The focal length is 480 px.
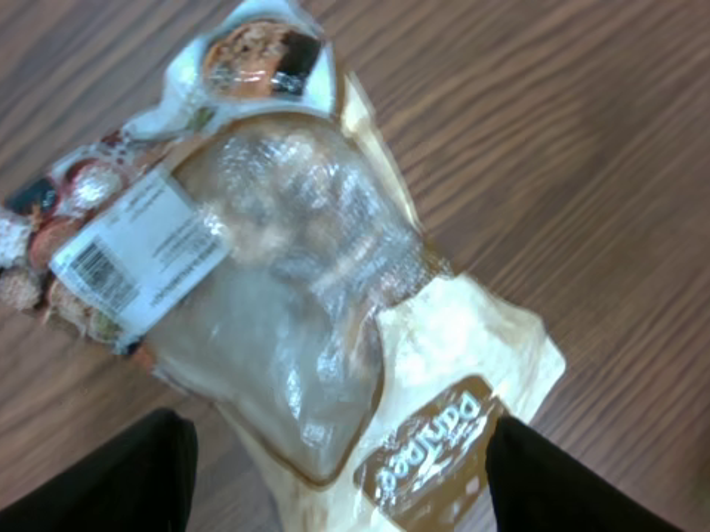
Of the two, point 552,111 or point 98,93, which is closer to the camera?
point 98,93

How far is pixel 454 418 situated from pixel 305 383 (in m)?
0.069

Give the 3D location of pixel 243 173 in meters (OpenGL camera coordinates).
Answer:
(-0.037, 0.030, -0.157)

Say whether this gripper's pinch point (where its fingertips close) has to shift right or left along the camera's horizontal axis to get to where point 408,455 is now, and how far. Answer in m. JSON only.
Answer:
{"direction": "right", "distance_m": 0.027}

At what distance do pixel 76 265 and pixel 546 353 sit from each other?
0.206 m

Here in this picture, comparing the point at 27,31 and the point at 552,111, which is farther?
the point at 552,111

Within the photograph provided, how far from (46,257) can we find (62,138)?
0.166 ft

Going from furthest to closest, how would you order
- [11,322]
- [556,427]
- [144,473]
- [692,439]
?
[692,439], [556,427], [11,322], [144,473]

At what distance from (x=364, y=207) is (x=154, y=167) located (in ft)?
0.238

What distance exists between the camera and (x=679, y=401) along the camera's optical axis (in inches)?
10.71

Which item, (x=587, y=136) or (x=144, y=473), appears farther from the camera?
(x=587, y=136)

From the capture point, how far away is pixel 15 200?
0.520 ft

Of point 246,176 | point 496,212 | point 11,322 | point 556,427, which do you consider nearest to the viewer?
point 246,176

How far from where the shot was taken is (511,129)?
22.8cm

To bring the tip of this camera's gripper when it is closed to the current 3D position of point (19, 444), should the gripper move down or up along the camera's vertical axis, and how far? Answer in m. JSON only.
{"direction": "down", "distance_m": 0.037}

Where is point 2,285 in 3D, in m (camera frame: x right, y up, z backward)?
(-0.125, -0.007, -0.164)

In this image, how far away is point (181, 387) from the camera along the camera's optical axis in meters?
0.199

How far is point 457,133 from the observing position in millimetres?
221

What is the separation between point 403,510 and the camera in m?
0.208

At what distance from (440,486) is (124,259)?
6.39 inches

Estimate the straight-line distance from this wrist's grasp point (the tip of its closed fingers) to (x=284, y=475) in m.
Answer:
0.132

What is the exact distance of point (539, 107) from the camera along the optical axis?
23.1 centimetres

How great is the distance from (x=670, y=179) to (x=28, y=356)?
12.30 inches

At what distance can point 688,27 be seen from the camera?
0.249m

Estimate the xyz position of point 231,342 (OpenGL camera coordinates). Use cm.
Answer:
(-4.4, -2.7, -16.9)

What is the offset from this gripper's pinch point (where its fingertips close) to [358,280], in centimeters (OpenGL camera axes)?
(0.6, 2.9, -8.0)

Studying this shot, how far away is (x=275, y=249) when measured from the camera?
0.165 metres
